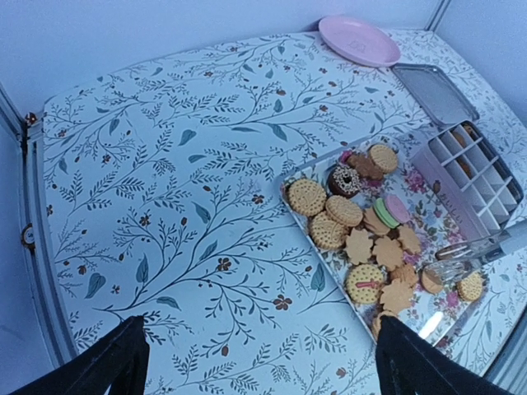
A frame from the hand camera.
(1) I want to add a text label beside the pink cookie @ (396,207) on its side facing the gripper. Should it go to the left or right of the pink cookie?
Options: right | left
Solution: left
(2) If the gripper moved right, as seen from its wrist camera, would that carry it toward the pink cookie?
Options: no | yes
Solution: yes
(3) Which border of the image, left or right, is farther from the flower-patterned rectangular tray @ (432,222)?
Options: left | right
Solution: left
